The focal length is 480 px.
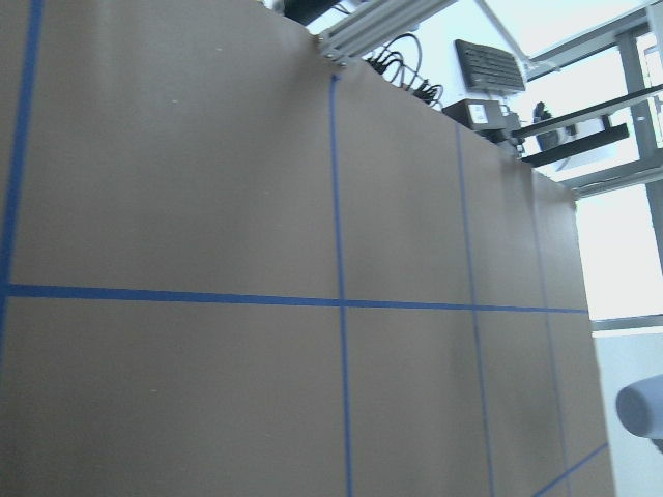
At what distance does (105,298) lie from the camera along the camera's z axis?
18.72 inches

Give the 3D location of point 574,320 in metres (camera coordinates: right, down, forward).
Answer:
(0.617, 0.178, 1.221)

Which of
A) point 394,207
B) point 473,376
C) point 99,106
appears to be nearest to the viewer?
point 99,106

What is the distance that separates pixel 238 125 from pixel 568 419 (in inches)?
38.78

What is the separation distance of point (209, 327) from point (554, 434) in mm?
855

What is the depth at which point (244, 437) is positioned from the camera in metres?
0.596

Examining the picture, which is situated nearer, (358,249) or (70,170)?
(70,170)

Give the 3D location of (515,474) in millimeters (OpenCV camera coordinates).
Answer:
(354, 433, 925)

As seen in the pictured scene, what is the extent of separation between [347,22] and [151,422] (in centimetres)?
58.9

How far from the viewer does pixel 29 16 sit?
45.9 centimetres

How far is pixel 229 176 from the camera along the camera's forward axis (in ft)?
2.143

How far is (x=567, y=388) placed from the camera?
1135 mm

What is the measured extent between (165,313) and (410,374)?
1.377 ft

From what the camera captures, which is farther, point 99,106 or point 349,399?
point 349,399

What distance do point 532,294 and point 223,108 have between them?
0.807 meters

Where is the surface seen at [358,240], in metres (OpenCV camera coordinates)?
(0.043, -0.016, 0.758)

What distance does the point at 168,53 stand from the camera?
0.598 metres

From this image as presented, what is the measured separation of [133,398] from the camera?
48.1 centimetres

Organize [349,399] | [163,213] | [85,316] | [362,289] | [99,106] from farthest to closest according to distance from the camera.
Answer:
[362,289]
[349,399]
[163,213]
[99,106]
[85,316]

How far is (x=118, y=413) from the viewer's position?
1.530ft

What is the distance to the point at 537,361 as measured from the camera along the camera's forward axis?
1062 millimetres

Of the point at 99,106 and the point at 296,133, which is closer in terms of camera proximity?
the point at 99,106

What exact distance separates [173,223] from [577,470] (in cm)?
106.8
